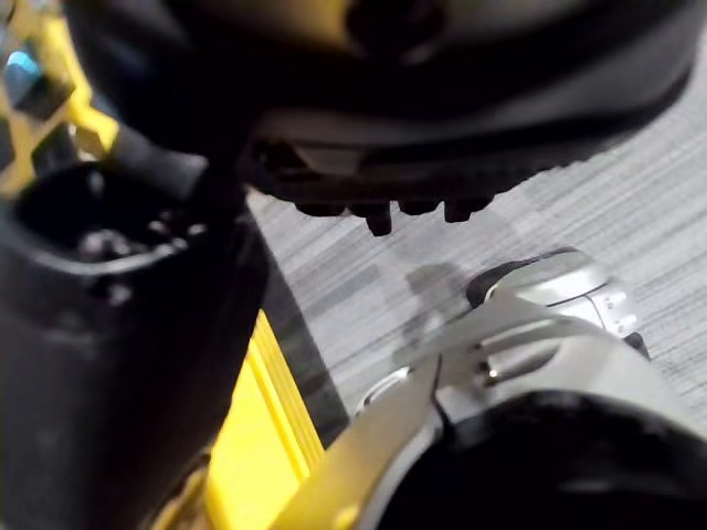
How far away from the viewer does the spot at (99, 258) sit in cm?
About 3.9 centimeters
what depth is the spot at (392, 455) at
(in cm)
About 11.7 centimeters
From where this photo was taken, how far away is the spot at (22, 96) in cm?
About 62.9 centimeters
